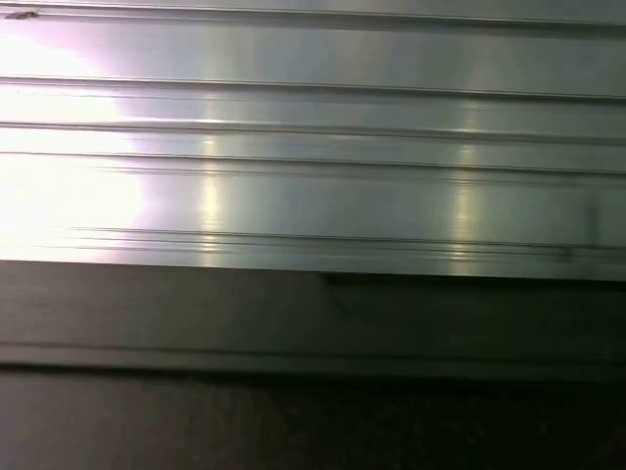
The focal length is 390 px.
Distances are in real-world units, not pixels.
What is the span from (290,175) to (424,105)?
90 mm

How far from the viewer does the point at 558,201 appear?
23.1 cm

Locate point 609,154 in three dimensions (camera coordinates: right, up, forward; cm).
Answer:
(18.3, 5.3, 23.6)

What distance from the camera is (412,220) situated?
8.80 inches

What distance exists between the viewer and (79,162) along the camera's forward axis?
24.1 centimetres

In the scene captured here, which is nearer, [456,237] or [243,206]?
[456,237]

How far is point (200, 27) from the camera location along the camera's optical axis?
21.1 centimetres

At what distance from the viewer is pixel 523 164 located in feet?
0.775

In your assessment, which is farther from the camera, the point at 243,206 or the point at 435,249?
the point at 243,206

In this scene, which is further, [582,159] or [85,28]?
[582,159]

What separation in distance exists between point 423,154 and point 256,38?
11.8 centimetres

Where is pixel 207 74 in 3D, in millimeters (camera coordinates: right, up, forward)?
(-59, 93, 217)

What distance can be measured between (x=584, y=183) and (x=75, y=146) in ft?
1.048

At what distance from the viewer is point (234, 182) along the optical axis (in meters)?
0.245

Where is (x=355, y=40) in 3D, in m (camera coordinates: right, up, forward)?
(0.024, 0.111, 0.213)

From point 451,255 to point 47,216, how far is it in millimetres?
254

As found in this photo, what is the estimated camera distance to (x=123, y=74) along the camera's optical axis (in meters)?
0.216

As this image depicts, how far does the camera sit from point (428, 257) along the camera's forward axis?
0.213 m

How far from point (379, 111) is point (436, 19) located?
0.055 metres

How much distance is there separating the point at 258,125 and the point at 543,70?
166 mm

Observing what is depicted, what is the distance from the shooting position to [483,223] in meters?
0.209
